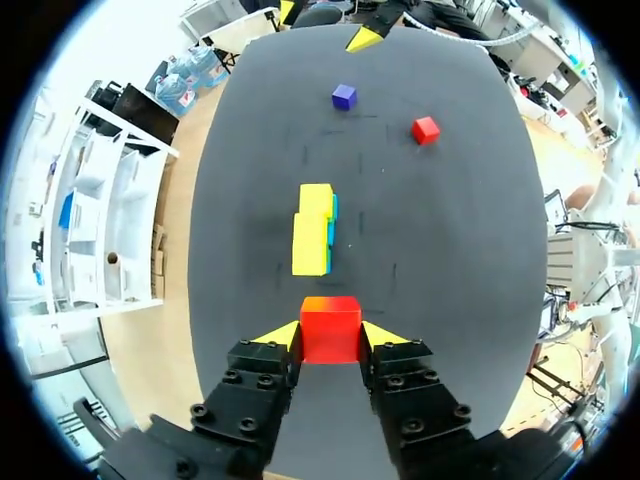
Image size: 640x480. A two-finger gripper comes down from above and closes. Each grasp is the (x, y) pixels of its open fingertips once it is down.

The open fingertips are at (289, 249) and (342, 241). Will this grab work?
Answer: Yes

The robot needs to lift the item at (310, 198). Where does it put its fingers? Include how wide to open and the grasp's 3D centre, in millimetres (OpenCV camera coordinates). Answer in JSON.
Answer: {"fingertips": [[292, 231], [340, 233]], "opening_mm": 54, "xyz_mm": [-15, -14, 235]}

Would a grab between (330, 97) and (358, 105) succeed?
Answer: Yes

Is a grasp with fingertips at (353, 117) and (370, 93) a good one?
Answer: No

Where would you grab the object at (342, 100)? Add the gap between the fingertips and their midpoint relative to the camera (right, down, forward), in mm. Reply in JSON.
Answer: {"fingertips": [[329, 96], [362, 104]], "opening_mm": 59, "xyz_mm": [28, -245, 297]}

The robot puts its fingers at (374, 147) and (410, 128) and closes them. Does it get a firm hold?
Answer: No

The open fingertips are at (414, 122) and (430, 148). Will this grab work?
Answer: Yes

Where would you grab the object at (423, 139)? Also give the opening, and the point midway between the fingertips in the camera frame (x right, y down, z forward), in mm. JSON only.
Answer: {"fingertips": [[405, 141], [440, 127]], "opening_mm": 75, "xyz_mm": [150, -175, 277]}

